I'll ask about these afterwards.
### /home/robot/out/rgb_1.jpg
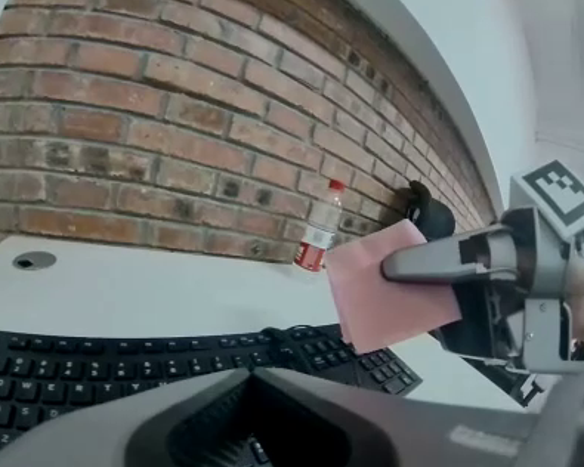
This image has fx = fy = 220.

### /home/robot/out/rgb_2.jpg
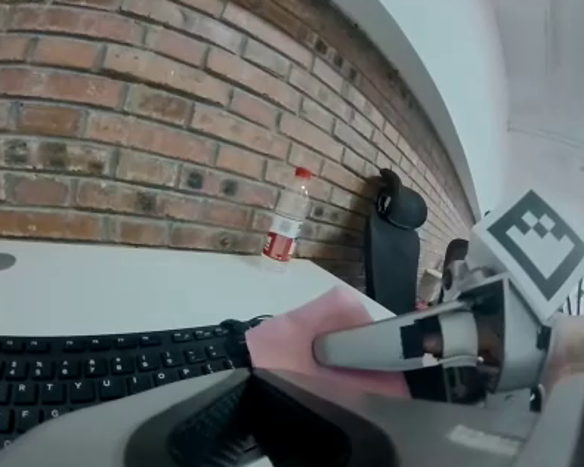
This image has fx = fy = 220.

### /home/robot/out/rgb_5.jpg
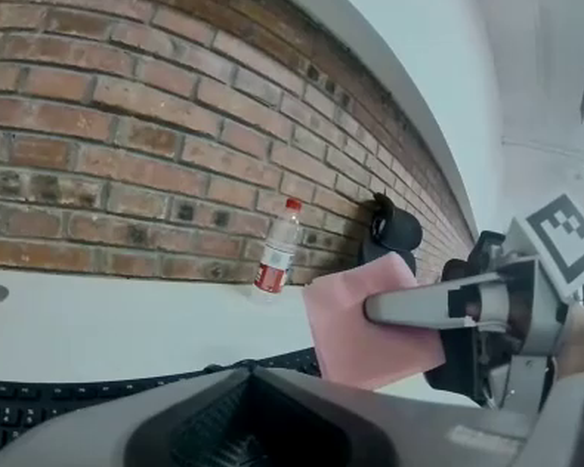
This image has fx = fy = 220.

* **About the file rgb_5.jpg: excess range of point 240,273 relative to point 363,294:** 33.4cm
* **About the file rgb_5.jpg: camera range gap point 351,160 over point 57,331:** 53.0cm
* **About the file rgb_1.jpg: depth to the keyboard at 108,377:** 9.9cm
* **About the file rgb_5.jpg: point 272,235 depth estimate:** 44.5cm
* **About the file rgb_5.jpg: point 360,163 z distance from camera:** 72.3cm
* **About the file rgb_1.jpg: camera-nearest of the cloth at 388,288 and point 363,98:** the cloth at 388,288
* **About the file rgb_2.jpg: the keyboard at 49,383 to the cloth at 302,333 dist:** 18.5cm
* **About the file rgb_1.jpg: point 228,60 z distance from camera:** 36.4cm
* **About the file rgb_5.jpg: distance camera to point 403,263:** 19.4cm
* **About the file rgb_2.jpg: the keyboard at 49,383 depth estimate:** 6.8cm
